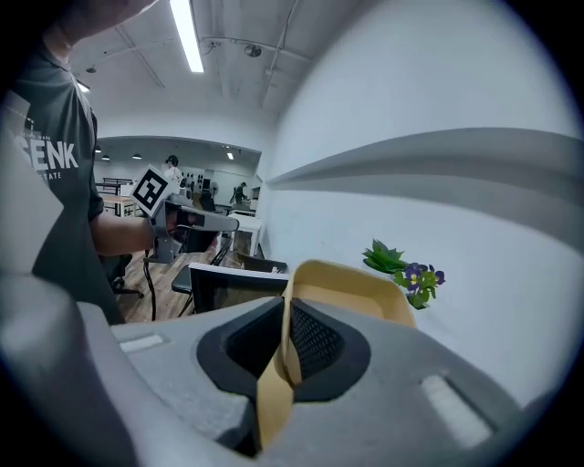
[INFO] nearer item, the point at x=334, y=235 vs the point at x=330, y=146: The point at x=330, y=146.
[INFO] the point at x=271, y=241 to the point at x=290, y=182 dist: 101.5 centimetres.
[INFO] the point at x=367, y=239 vs the point at x=307, y=218 nearer camera: The point at x=367, y=239.
[INFO] the point at x=349, y=198 distance to camera: 72.6 centimetres.
